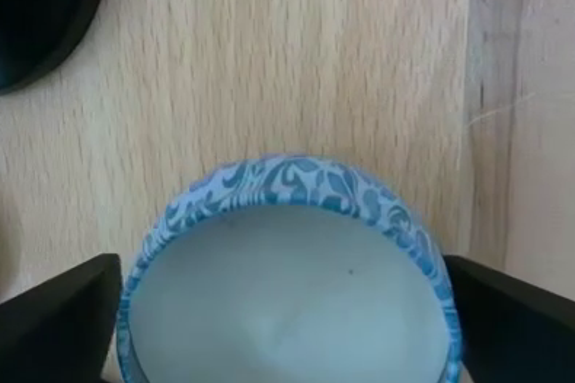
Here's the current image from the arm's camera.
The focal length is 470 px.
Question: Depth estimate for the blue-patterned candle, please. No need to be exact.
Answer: Around 90 millimeters.

